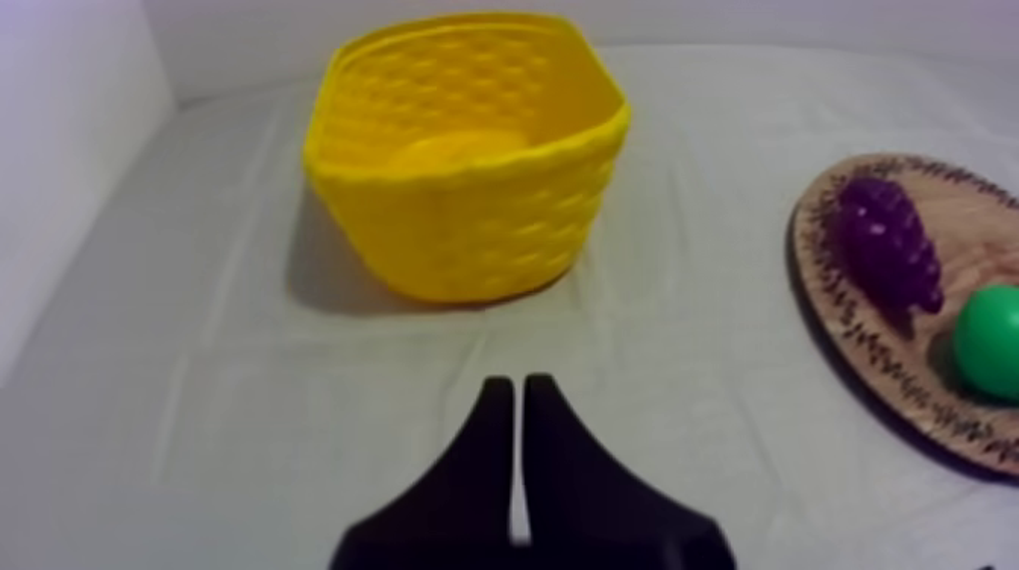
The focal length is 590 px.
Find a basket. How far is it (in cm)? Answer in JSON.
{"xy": [472, 115], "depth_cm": 50.0}
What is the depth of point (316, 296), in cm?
40.7
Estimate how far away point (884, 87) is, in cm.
57.6
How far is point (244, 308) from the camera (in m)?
0.403
